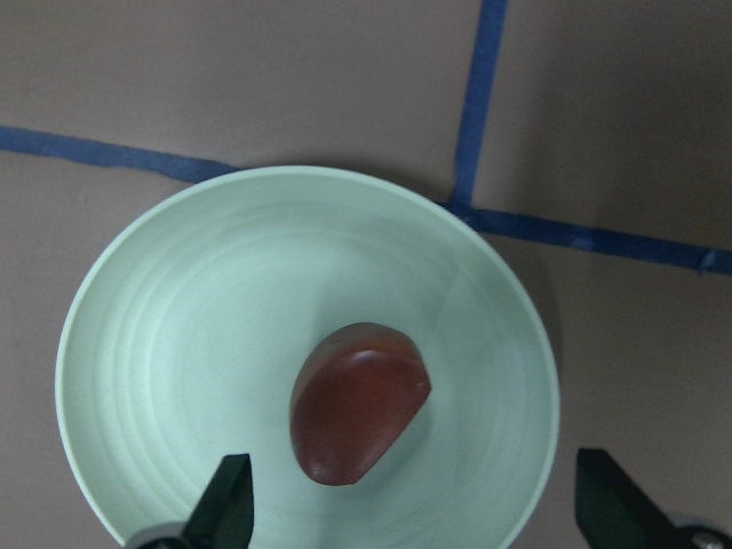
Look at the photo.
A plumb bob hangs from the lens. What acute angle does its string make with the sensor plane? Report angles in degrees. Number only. 77
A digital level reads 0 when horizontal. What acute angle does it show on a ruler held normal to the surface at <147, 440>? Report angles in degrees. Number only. 53
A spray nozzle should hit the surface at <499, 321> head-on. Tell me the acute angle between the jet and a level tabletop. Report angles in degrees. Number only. 75
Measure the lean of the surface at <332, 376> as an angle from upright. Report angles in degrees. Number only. 49
